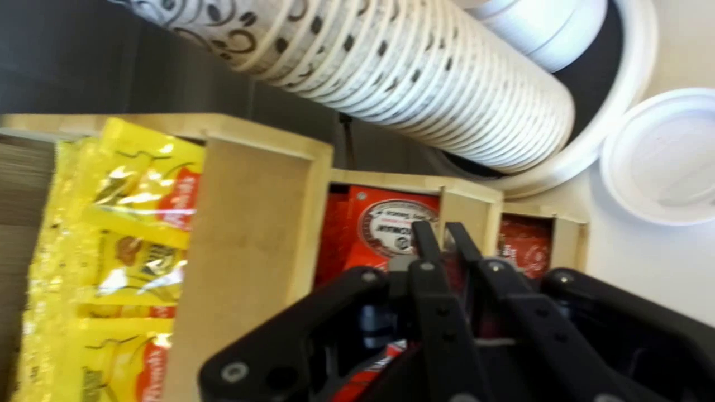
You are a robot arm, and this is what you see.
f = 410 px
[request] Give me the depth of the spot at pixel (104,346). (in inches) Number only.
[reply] 6.1
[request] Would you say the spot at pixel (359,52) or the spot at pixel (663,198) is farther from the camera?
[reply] spot at pixel (663,198)
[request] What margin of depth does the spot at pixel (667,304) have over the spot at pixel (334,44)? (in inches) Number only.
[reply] 3.4
